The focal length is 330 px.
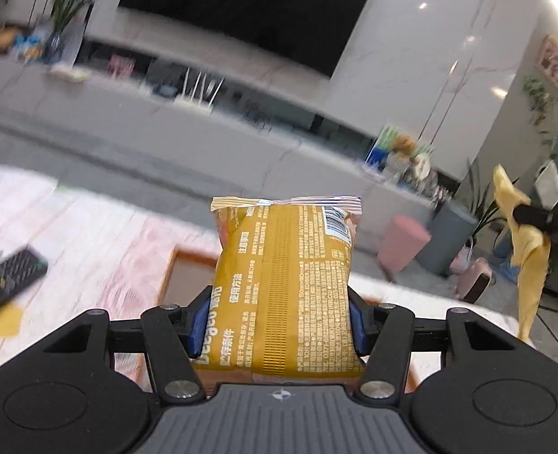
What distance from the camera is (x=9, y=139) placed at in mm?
1130

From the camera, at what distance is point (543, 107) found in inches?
68.62

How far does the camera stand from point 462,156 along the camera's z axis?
1.921 meters

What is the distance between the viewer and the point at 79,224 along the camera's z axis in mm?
394

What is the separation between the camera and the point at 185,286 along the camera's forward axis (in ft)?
0.986

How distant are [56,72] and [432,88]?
2062 mm

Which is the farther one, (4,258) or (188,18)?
(188,18)

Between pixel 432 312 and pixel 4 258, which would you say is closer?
pixel 4 258

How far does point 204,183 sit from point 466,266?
1583mm

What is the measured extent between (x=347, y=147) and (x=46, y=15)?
1.977m

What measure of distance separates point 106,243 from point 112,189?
0.949 meters

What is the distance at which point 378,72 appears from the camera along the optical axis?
1644 mm

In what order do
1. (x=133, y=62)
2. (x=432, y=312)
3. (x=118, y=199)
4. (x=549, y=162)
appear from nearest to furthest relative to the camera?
1. (x=432, y=312)
2. (x=118, y=199)
3. (x=133, y=62)
4. (x=549, y=162)

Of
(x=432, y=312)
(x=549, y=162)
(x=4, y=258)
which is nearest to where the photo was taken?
(x=4, y=258)

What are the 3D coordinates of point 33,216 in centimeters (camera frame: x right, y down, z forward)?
(-32.8, -1.1, 35.9)

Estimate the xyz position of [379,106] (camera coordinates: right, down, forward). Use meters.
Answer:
(0.567, -0.679, 1.744)

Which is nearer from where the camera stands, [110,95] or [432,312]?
[432,312]

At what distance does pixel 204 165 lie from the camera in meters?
1.595

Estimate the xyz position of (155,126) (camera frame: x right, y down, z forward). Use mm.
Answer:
(-595, -476, 1474)

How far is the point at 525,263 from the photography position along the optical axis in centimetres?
21.3

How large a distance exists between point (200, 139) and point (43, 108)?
0.900 m

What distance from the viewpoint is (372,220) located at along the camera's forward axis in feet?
5.983

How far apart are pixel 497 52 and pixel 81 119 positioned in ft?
8.095
